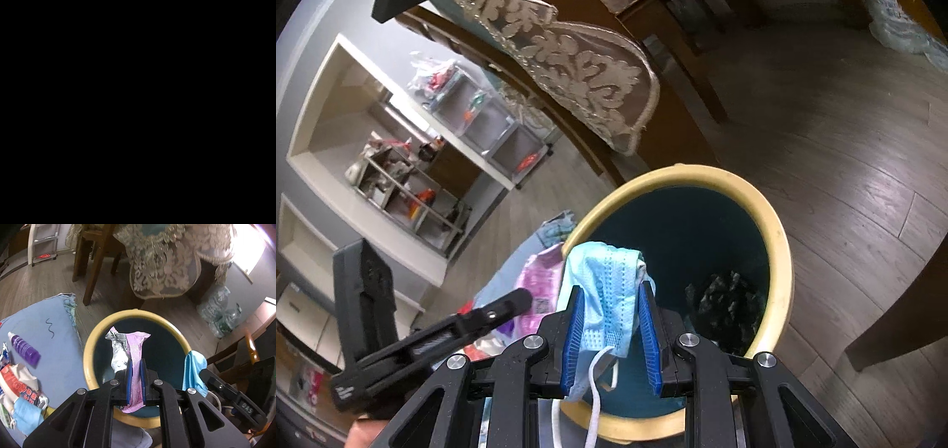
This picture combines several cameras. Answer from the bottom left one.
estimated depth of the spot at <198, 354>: 14 centimeters
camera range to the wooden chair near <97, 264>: 36 centimeters
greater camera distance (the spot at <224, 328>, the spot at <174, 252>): the spot at <224, 328>
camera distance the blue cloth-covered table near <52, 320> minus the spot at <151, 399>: 12 centimeters
